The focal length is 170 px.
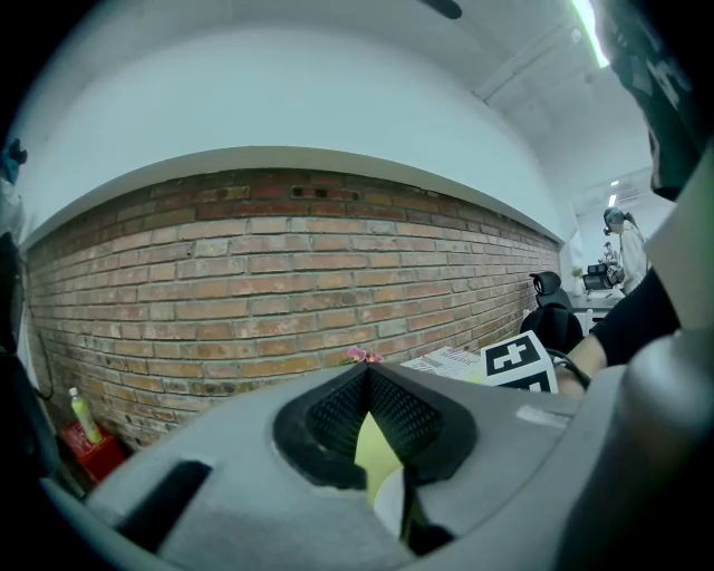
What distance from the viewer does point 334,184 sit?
520mm

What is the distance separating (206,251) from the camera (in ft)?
1.26

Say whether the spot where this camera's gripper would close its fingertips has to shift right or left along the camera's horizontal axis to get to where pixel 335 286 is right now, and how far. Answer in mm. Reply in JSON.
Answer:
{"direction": "left", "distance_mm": 81}

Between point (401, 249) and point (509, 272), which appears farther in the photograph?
point (509, 272)

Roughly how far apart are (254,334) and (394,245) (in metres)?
0.52

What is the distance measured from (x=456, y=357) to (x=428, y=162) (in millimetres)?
687

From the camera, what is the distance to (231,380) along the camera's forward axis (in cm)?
37.8

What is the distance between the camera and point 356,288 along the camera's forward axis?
1.709 ft

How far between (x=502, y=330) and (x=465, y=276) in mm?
487

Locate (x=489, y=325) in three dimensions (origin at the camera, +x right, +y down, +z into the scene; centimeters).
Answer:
(68.3, 21.9, 74.9)

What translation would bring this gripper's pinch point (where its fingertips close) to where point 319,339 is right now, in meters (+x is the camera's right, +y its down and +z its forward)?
(-0.125, 0.110, 0.361)

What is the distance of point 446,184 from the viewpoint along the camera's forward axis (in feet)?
1.85

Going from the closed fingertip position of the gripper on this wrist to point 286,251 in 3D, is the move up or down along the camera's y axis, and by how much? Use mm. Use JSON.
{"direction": "up", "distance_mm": 147}

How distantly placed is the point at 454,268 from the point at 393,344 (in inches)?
16.71

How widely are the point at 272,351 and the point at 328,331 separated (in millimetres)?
171

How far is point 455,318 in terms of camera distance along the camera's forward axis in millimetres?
658

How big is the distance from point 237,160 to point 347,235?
40.2cm

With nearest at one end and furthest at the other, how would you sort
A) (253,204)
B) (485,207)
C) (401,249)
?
(253,204) → (401,249) → (485,207)

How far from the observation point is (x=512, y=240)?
913 millimetres

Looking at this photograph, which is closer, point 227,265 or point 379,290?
point 227,265

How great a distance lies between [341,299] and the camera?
1.651ft

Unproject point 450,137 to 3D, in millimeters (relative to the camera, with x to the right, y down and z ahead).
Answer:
(405, -656, 558)

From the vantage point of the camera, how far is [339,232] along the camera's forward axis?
517mm

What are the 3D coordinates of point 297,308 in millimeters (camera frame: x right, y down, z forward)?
(-177, 70, 459)

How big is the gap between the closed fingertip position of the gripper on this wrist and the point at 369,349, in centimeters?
44.0

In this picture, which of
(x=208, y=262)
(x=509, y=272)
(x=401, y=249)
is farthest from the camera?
(x=509, y=272)

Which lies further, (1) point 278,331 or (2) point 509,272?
(2) point 509,272
